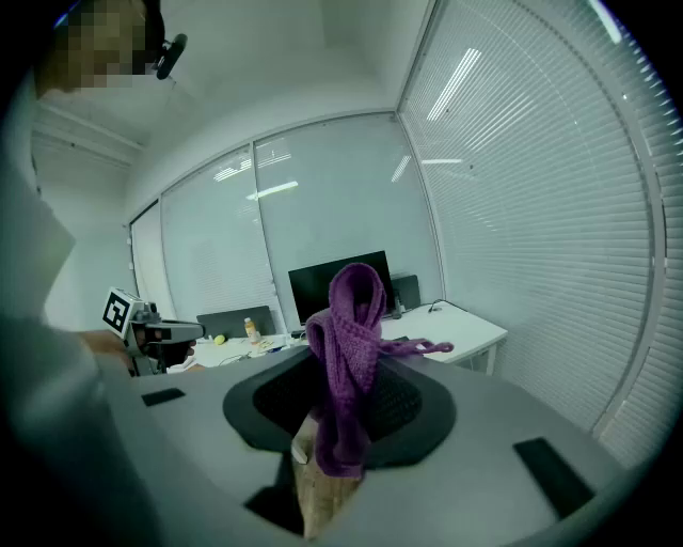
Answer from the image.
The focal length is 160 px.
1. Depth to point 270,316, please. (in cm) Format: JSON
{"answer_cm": 115.1}
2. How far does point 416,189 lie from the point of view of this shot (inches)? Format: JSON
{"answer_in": 42.9}
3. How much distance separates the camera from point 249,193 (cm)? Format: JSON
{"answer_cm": 112.5}
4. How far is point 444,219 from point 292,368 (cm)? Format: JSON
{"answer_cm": 123.4}
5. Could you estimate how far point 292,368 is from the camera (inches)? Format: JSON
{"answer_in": 3.0}
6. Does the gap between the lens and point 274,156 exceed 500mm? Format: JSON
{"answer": true}
